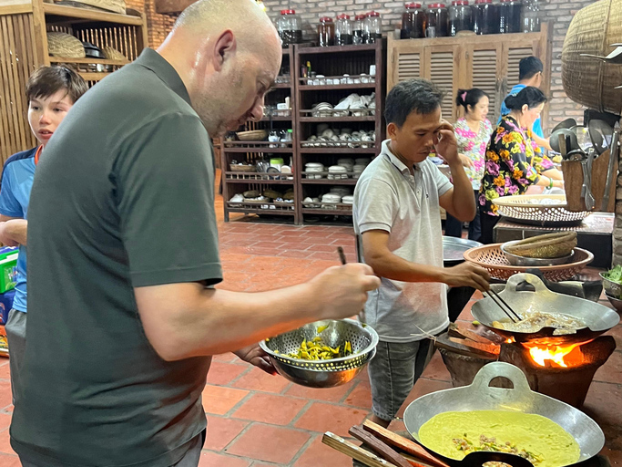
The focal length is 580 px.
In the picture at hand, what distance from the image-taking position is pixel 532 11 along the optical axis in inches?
300

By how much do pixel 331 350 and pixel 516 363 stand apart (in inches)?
21.4

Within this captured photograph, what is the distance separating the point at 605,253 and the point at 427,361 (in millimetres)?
1507

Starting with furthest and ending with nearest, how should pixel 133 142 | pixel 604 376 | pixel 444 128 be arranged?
1. pixel 444 128
2. pixel 604 376
3. pixel 133 142

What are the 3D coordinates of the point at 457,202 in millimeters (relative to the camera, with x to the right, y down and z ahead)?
(639, -133, 2541)

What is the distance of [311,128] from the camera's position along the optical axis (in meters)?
8.41

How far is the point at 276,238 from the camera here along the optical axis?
7.43 meters

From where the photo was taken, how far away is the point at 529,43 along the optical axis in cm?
711

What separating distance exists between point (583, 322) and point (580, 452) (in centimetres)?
68

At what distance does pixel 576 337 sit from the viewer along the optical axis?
1650mm

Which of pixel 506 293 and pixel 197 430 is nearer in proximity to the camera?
pixel 197 430

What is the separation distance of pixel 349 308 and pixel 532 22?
24.7ft

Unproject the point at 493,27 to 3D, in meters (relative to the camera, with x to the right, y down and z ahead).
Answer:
(2.36, -2.66, 7.56)

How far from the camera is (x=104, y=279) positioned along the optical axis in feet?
3.60

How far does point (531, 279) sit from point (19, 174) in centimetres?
216

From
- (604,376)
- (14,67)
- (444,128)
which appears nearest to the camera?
(604,376)

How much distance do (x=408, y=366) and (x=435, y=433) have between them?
0.92 m

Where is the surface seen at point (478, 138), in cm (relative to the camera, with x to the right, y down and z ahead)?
(170, -96, 591)

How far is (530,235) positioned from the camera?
3.41 m

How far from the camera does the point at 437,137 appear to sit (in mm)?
2409

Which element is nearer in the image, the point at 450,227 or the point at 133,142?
the point at 133,142

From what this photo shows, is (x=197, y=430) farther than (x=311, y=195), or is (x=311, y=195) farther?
(x=311, y=195)

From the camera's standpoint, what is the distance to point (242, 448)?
2.79 metres
